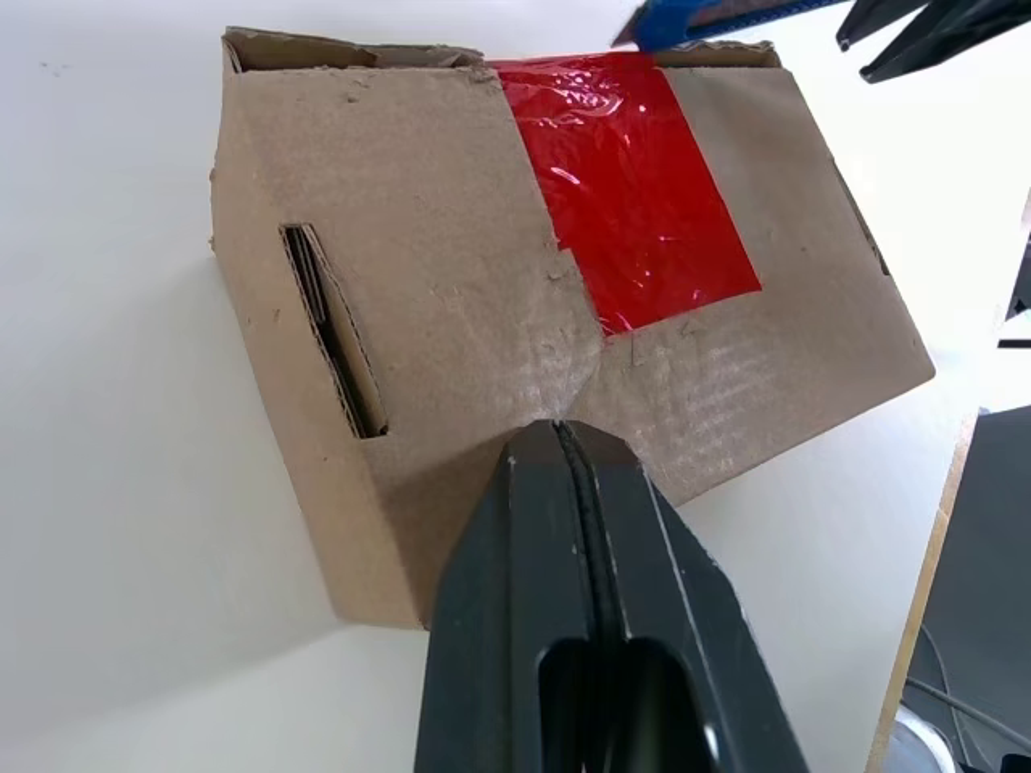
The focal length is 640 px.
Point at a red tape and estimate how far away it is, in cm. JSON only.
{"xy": [629, 176], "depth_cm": 12.5}
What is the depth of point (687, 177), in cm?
13.2
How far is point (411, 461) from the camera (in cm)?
9.0
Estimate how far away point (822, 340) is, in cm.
13.7
